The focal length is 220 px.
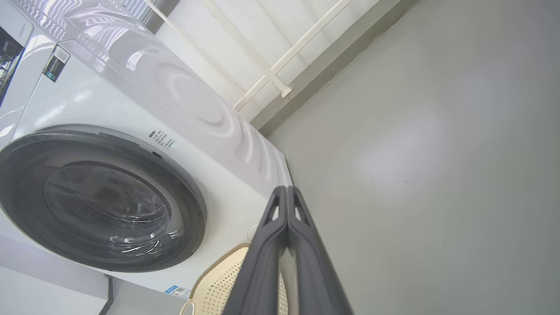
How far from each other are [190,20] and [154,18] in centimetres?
17.0

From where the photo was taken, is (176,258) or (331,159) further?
(331,159)

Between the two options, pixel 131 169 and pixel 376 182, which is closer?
pixel 131 169

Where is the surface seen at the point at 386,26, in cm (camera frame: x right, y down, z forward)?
(55.7, -67.9, 109.0)

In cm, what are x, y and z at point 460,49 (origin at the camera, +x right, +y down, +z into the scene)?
(56.6, -33.5, 64.5)

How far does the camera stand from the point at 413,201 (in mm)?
475

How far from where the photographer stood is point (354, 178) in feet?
2.097

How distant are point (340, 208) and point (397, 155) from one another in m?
0.215

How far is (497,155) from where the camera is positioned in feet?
1.345

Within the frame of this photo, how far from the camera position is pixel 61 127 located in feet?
1.268

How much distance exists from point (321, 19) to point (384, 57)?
1.244 feet

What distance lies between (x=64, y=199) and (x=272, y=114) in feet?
3.088

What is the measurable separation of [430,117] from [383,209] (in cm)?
29.1

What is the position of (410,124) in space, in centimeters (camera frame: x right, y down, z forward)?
(37.9, -9.4, 61.3)

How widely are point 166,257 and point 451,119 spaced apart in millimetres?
849

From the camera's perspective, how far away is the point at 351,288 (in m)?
0.455

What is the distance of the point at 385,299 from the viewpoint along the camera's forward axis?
39.8cm

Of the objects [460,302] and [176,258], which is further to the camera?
[176,258]

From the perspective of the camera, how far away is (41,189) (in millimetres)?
464

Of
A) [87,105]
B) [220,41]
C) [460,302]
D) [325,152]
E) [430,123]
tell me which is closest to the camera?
[460,302]

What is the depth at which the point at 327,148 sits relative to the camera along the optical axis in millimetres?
828

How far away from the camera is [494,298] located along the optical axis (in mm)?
295

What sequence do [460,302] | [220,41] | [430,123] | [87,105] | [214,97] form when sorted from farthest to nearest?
[220,41] > [214,97] > [430,123] > [87,105] > [460,302]
